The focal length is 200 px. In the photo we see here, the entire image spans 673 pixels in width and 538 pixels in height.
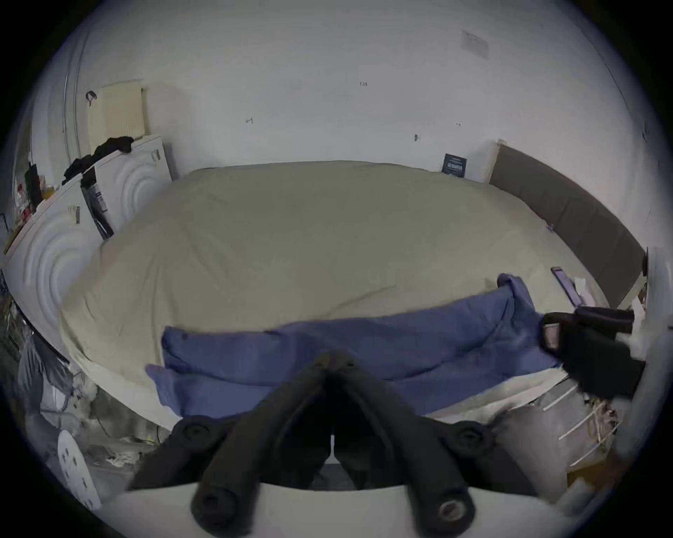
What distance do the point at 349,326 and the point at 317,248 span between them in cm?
20.1

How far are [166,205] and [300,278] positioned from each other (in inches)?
28.59

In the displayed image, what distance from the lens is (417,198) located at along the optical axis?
0.64 m

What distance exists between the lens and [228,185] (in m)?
0.69

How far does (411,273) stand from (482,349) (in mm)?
190

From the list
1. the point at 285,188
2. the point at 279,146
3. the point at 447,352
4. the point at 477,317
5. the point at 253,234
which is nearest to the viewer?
the point at 447,352

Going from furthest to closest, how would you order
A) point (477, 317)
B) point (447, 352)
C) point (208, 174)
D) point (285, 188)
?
point (208, 174) → point (285, 188) → point (477, 317) → point (447, 352)

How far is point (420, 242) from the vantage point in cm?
43.7

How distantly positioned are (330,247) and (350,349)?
9.17 inches

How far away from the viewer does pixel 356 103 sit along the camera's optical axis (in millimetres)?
834

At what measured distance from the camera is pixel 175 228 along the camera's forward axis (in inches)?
17.91

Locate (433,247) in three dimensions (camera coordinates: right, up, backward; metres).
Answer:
(0.225, 0.053, -0.428)

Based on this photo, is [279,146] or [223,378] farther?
[279,146]

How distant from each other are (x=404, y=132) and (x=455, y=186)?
45.4 centimetres

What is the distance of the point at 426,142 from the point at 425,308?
3.750 ft

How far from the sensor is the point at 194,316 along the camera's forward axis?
0.881 ft

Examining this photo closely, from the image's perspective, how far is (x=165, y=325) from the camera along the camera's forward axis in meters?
0.25

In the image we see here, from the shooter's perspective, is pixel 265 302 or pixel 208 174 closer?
pixel 265 302

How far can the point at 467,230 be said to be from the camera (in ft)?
1.64

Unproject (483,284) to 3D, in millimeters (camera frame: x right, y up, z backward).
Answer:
(309, -32, -346)

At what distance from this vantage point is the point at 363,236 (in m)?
0.44

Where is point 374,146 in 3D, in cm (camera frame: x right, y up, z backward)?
(21.8, 72.2, -100.3)

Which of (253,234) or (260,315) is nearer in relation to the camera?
(260,315)
